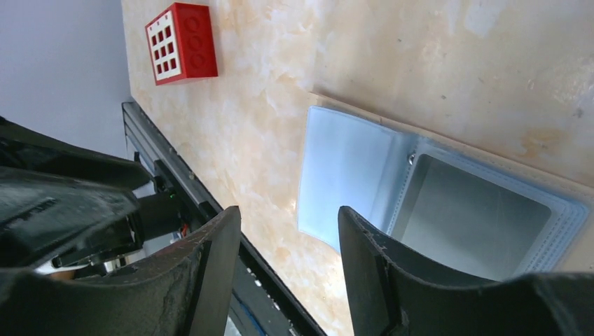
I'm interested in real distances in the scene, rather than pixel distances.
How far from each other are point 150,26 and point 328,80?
0.768ft

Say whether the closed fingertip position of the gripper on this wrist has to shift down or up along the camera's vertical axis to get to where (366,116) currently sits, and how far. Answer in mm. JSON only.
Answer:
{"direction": "up", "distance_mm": 51}

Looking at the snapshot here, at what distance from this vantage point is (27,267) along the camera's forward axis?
152 millimetres

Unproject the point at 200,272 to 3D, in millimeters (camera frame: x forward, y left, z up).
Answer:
(85, 27, -29)

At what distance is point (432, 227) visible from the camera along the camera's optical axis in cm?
15.0

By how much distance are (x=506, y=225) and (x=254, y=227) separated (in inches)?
8.88

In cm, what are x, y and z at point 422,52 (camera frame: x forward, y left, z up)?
(14.1, -5.9, 5.5)

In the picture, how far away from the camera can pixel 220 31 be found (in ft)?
0.893

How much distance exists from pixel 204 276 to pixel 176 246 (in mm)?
13

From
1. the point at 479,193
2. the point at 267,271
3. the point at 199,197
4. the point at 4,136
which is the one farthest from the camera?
the point at 199,197

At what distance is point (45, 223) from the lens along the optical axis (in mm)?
147

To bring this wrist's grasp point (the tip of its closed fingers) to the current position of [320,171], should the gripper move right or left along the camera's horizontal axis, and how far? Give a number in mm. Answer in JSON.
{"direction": "right", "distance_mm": 19}

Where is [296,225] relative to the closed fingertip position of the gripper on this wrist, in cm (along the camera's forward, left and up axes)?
(10.1, -0.3, -2.5)

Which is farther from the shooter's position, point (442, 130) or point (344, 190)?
point (344, 190)

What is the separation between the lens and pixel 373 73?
0.164 meters

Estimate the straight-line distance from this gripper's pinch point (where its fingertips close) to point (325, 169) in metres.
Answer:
0.059

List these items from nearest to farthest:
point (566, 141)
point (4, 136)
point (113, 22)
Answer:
1. point (566, 141)
2. point (4, 136)
3. point (113, 22)

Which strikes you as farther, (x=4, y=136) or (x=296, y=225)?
(x=296, y=225)

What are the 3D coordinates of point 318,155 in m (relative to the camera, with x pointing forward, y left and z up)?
(0.201, -0.014, 0.010)

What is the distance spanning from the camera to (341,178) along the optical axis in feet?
0.622

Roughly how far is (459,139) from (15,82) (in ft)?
2.180

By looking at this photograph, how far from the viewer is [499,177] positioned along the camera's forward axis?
0.126m

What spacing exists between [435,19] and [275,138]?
143 mm

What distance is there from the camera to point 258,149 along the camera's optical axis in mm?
269

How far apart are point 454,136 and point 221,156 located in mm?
244

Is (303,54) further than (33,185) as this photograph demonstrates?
Yes

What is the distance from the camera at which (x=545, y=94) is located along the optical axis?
4.36 inches
